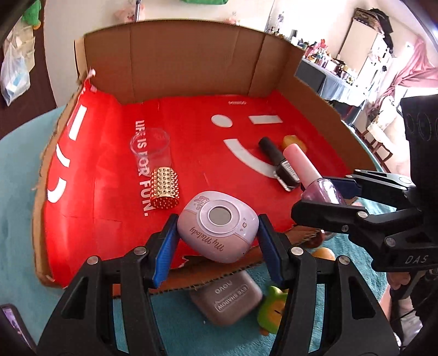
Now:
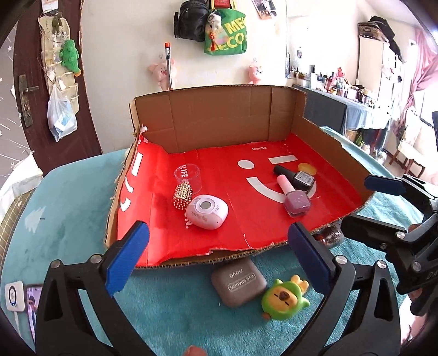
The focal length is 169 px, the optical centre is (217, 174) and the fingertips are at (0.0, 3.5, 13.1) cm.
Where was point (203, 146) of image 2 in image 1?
[167, 95]
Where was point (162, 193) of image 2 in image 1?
[111, 162]
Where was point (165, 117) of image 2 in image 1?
[122, 58]
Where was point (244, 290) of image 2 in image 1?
[236, 307]
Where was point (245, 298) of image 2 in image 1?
[238, 316]
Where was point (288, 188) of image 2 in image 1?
[279, 158]
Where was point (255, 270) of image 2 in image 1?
[248, 281]
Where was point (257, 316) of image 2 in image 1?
[253, 332]
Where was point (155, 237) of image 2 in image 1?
[102, 235]
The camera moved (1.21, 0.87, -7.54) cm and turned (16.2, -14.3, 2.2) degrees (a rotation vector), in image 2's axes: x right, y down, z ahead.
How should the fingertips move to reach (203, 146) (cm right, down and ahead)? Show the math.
In image 1: (167, 95)
Lens distortion: too large to triangulate
Depth ≈ 36.8 cm
Right of the camera ≈ -3.1 cm
Down from the camera ≈ -6.3 cm
Offset = (right, down, depth) − fingertips = (-3.1, -6.3, 36.8) − (0.0, 3.5, 13.1) = (-3.1, -9.8, 23.7) cm
Between the fingers? no
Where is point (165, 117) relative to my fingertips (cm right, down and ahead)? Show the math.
In image 1: (122, 58)
Lens distortion: too large to triangulate
Depth ≈ 31.2 cm
Right of the camera ≈ -10.3 cm
Down from the camera ≈ -11.3 cm
Offset = (right, down, depth) − fingertips = (-10.3, -11.3, 31.2) − (0.0, 3.5, 13.1) = (-10.3, -14.8, 18.1) cm
Between the fingers? no
